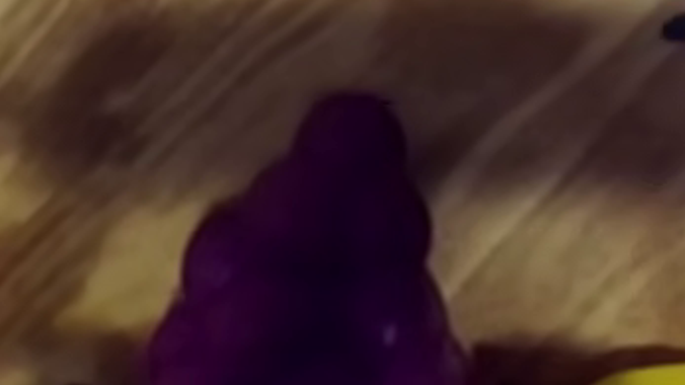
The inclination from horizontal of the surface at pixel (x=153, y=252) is 0°.
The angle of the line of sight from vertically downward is 15°.
